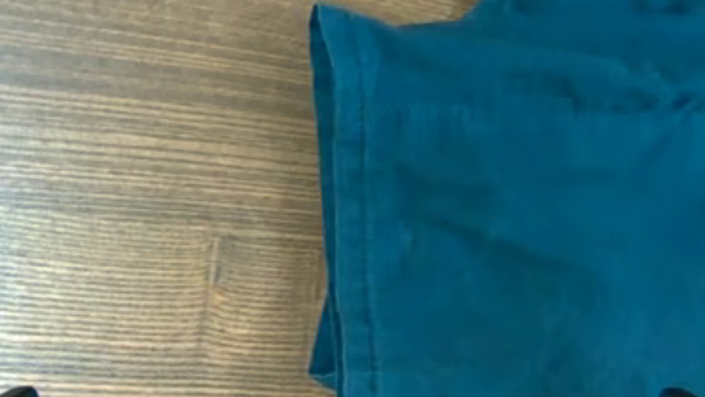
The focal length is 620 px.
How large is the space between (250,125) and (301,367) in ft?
0.292

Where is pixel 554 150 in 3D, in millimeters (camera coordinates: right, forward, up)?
(86, 263, 20)

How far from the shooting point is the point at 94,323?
199 millimetres

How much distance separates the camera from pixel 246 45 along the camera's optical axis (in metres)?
0.237

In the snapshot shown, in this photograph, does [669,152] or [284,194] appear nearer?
[284,194]

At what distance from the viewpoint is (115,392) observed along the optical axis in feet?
0.644

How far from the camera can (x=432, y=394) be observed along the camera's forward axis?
222 mm

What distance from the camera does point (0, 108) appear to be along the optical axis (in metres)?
0.205

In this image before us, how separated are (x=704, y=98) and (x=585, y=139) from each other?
0.074 meters

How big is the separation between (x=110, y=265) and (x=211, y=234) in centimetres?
3.4

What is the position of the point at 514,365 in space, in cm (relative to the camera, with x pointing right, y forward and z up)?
(6.1, 23.5, -6.3)

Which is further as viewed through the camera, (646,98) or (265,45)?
(646,98)

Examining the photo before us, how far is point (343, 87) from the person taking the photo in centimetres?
23.3

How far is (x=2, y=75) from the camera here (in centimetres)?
20.7

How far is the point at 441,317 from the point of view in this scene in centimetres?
23.0

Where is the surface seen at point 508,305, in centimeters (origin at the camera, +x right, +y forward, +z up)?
(6.0, 24.0, -4.1)

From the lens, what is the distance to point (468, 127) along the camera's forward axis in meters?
0.252

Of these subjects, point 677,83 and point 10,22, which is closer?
point 10,22

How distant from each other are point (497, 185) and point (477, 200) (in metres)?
0.012

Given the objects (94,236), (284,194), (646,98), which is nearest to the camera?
(94,236)

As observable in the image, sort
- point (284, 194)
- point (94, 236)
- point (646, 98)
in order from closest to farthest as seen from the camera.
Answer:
point (94, 236) → point (284, 194) → point (646, 98)

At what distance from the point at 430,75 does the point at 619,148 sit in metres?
0.095

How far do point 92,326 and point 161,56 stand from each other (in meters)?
0.097
